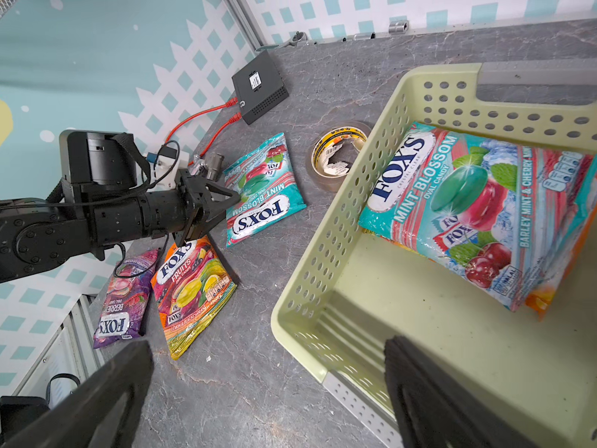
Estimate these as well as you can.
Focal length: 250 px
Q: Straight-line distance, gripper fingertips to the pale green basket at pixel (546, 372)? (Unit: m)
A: 0.239 m
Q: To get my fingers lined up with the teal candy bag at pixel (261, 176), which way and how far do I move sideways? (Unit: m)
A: 0.012 m left
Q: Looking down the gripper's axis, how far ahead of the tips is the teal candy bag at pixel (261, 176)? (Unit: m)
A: 0.333 m
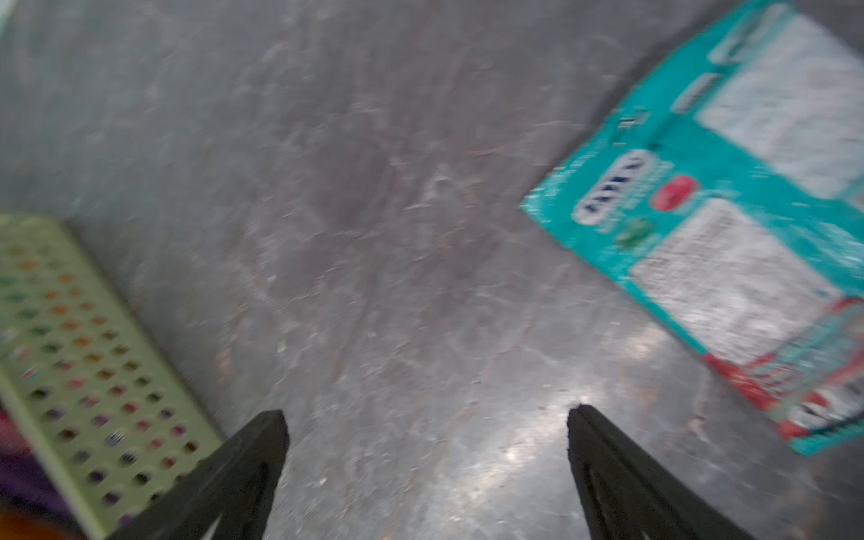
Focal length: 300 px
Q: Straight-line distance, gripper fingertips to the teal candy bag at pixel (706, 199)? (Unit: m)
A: 0.154 m
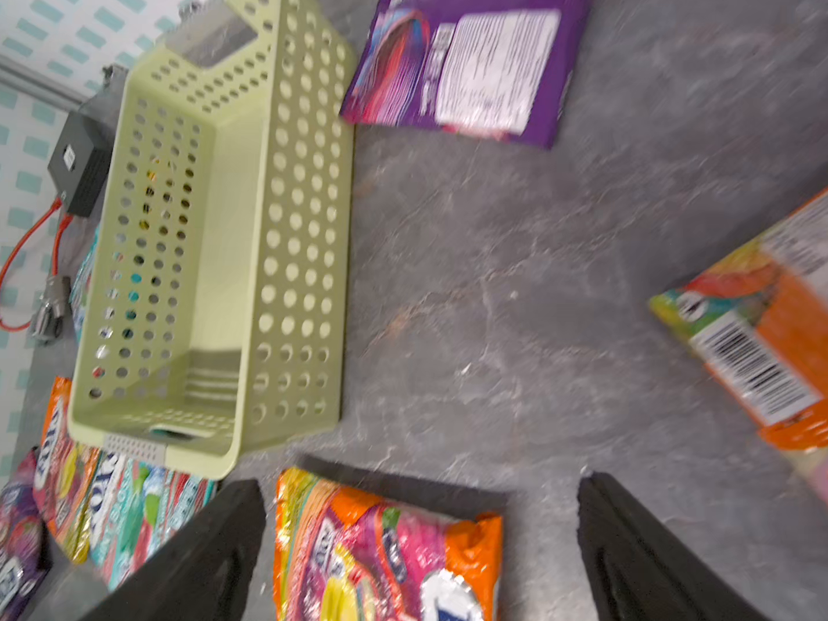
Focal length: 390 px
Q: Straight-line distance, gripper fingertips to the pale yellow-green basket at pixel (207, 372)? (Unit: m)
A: 0.316 m
